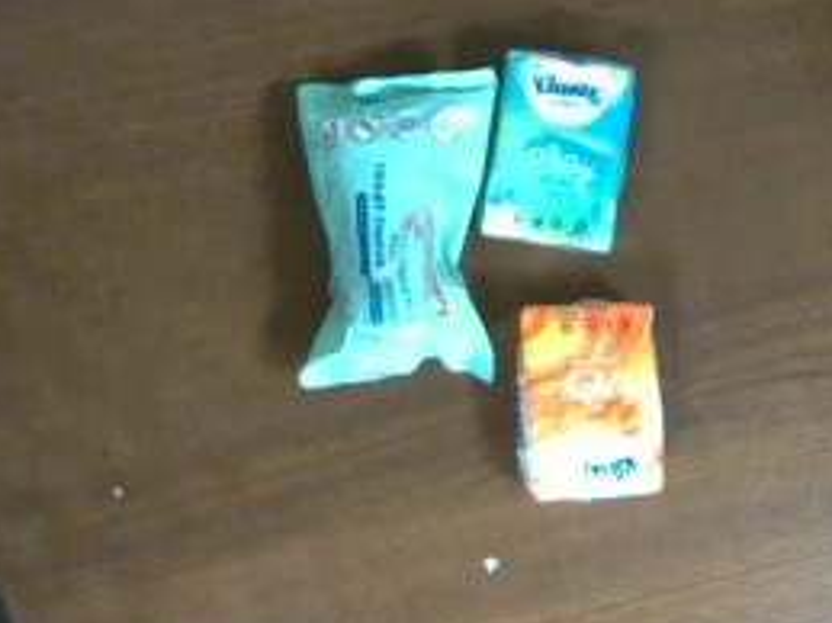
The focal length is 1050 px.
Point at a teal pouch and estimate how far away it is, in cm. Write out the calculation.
Location: (393, 130)
Edges: (398, 78), (398, 374)
Span in pixels = 374 − 78 = 296 px
True span ≈ 11.4 cm
Distance = focal length × true span ÷ span in pixels = 1050 × 11.4 ÷ 296 = 40.4 cm
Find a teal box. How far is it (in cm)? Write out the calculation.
Location: (563, 104)
Edges: (545, 242), (575, 58)
Span in pixels = √((575 − 545)² + (242 − 58)²) = 186 px
True span ≈ 7.4 cm
Distance = focal length × true span ÷ span in pixels = 1050 × 7.4 ÷ 186 = 41.8 cm
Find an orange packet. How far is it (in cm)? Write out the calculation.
Location: (592, 457)
Edges: (587, 303), (594, 499)
Span in pixels = √((594 − 587)² + (499 − 303)²) = 196 px
True span ≈ 7.6 cm
Distance = focal length × true span ÷ span in pixels = 1050 × 7.6 ÷ 196 = 40.7 cm
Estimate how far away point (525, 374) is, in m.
0.405
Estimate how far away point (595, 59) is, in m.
0.419
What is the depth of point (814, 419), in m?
0.436
